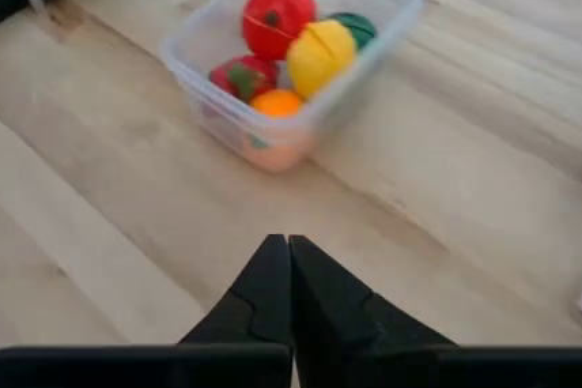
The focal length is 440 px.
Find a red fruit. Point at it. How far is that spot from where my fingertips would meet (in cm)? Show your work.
Where the fingertips would meet: at (294, 253), depth ≈ 10.9 cm
Red fruit: at (244, 76), depth ≈ 30.6 cm
Ahead = object depth - fingertip depth = 30.6 - 10.9 = 19.7 cm
Right of the fingertips ≈ -1.6 cm
Down from the fingertips ≈ -8.9 cm
Straight-line distance = sqrt(ahead^2 + right^2 + down^2) = sqrt(19.7^2 + (-1.6)^2 + (-8.9)^2) = 21.7 cm
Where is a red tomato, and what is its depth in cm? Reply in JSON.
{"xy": [279, 6], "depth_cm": 31.6}
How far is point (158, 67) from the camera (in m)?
0.409
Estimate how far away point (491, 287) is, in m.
0.286
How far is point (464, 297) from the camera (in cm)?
28.4
